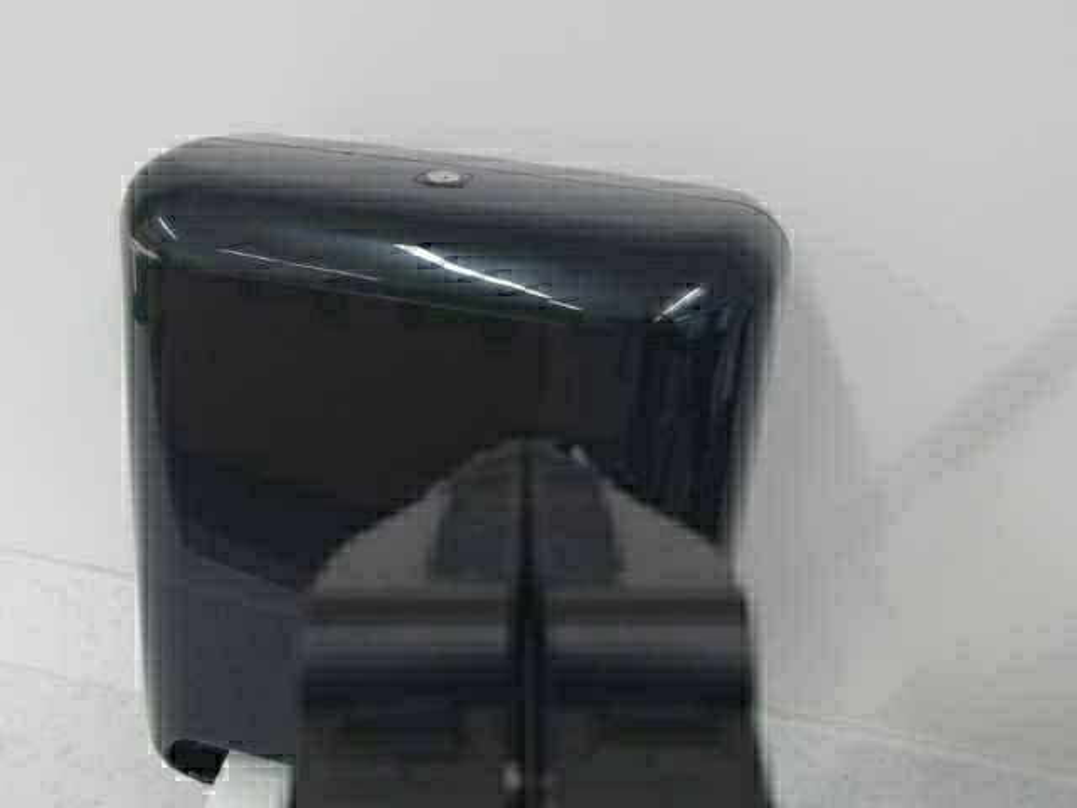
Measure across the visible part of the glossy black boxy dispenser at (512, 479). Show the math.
Actual size ≈ 28.6 cm
Endpoints: (134, 466), (741, 488)
Apparent size = √((741 - 134)² + (488 - 466)²) = 607 px
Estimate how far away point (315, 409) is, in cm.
48.8
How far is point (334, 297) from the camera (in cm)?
47.2
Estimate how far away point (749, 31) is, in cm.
54.5
